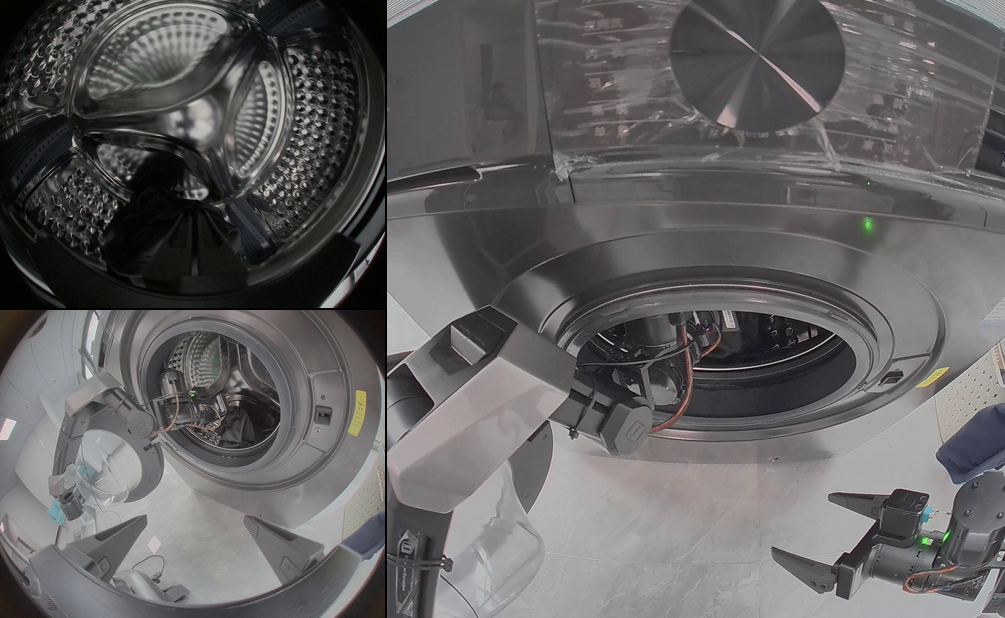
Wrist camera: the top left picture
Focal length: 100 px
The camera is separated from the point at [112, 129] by 14.9 centimetres.
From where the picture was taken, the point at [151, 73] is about 11.9 centimetres away.
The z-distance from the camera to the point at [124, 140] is 16.3 centimetres.
